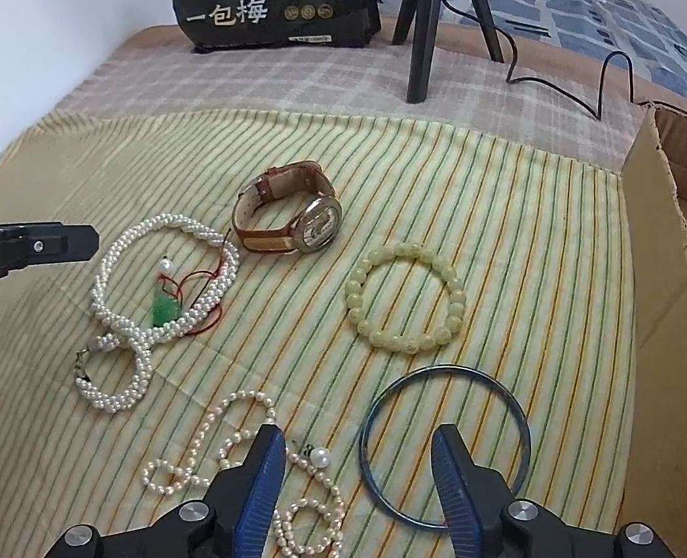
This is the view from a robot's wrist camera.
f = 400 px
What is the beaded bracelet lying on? The beaded bracelet is lying on a striped cloth.
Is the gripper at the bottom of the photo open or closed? It is open.
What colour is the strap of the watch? The watch strap is brown.
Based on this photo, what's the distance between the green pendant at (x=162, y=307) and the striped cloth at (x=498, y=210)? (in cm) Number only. 19.3
